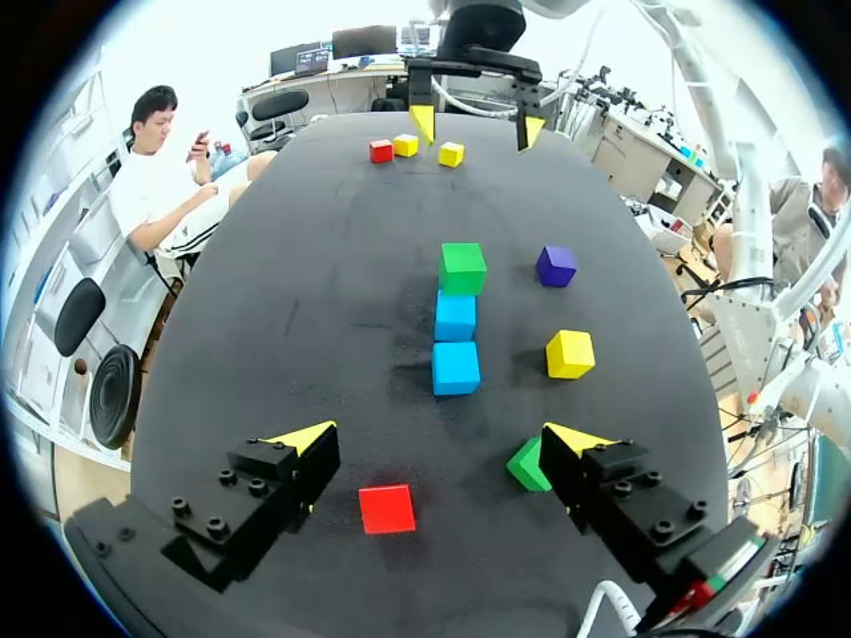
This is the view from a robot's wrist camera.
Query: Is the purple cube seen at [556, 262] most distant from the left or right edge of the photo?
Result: left
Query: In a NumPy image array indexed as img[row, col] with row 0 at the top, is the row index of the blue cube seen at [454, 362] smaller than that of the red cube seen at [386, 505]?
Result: yes
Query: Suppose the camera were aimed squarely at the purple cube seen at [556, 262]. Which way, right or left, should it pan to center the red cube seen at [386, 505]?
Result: left
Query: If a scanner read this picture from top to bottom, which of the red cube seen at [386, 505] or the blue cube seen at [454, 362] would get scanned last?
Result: the red cube
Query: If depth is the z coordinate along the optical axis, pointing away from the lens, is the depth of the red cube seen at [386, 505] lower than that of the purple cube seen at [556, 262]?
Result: yes
